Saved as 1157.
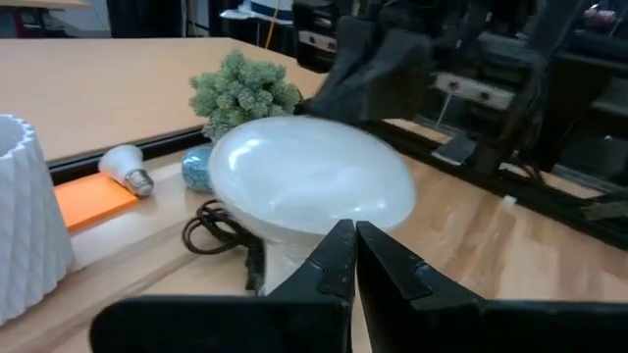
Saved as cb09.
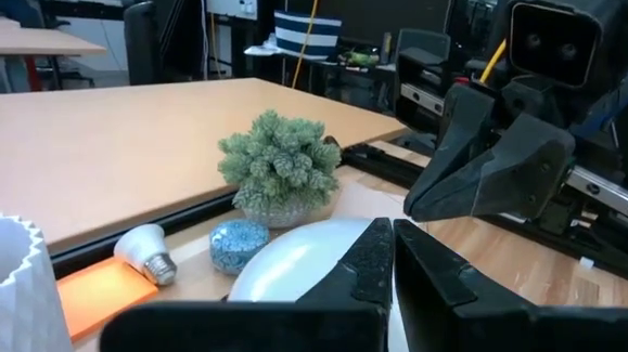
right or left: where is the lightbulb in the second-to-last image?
left
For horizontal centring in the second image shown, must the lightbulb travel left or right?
right
